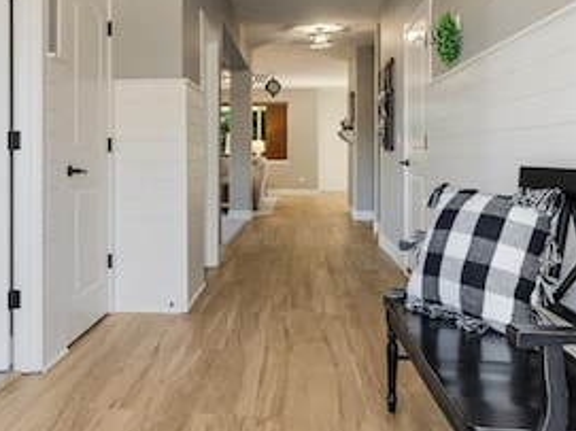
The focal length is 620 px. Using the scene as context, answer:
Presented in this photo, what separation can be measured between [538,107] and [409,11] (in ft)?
9.98

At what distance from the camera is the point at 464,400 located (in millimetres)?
1431

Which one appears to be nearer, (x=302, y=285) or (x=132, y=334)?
(x=132, y=334)

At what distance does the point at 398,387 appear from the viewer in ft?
8.78

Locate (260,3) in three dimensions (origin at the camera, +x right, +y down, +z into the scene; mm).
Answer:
(-323, -2382, 6690)

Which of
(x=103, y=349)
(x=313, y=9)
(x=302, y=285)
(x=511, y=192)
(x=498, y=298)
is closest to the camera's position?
(x=498, y=298)

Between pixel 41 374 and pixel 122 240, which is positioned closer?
pixel 41 374

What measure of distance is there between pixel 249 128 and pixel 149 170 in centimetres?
563

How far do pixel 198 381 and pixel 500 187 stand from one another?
59.7 inches

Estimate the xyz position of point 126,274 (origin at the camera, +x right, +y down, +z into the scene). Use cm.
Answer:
(-101, 36, 380)

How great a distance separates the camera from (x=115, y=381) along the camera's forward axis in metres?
2.65

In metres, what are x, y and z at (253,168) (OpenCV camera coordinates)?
(-0.60, -0.80, 10.15)

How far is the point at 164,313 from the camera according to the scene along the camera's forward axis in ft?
12.5

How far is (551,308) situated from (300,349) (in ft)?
4.52

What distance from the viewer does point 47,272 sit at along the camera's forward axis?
108 inches

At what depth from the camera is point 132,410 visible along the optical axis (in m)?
2.35

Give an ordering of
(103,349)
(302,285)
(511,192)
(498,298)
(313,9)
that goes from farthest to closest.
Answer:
(313,9)
(302,285)
(103,349)
(511,192)
(498,298)

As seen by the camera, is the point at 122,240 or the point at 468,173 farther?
the point at 122,240

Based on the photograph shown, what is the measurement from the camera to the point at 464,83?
10.6ft

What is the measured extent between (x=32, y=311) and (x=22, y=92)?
3.17ft

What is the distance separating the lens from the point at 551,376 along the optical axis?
127 centimetres

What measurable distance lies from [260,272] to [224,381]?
255cm

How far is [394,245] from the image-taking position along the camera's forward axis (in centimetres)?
587
